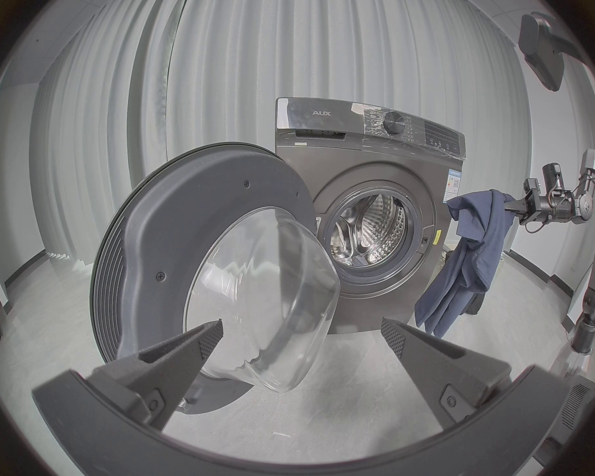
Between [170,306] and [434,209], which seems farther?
[434,209]

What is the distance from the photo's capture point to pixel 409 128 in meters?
0.341

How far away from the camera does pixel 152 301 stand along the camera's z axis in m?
0.105

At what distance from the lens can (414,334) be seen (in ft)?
0.216

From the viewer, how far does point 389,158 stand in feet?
1.241

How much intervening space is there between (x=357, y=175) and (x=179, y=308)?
0.450m

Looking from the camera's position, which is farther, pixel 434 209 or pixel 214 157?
pixel 434 209

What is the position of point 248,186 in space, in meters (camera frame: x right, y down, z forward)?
(-0.057, -0.059, 0.186)

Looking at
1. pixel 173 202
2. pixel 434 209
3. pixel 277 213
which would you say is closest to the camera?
pixel 173 202

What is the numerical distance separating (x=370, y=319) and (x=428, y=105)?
1272 millimetres

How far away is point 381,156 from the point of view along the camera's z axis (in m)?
0.376

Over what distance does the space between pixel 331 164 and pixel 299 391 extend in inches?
27.84

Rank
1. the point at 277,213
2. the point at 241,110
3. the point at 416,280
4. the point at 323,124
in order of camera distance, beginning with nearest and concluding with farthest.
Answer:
the point at 277,213
the point at 323,124
the point at 416,280
the point at 241,110

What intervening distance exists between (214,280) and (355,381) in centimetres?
64.0

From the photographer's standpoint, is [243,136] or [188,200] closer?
[188,200]

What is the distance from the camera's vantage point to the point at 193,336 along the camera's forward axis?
0.235 feet

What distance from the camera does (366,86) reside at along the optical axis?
2.330 feet

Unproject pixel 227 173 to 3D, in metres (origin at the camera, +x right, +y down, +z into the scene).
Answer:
(-0.069, -0.063, 0.153)

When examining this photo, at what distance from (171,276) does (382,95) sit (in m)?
1.152

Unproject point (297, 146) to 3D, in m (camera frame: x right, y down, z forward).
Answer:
(0.000, -0.220, 0.374)

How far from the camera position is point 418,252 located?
505 millimetres

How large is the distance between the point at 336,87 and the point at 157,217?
1053 mm

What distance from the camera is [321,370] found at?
0.521 m
